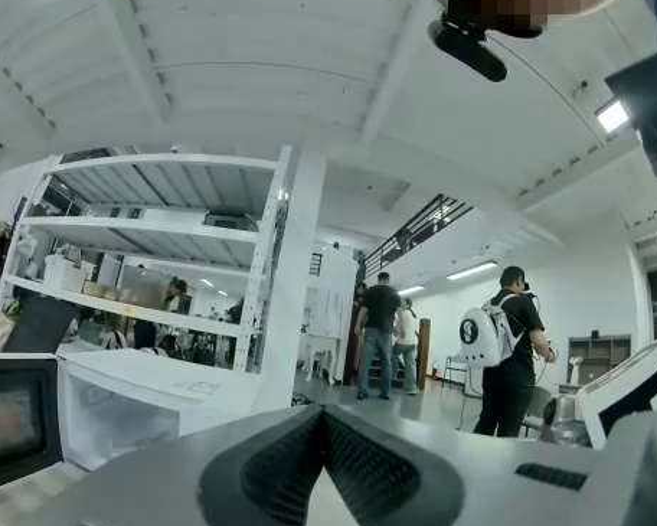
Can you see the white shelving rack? Yes.
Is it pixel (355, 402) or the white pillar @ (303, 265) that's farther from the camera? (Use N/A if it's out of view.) Pixel (355, 402).
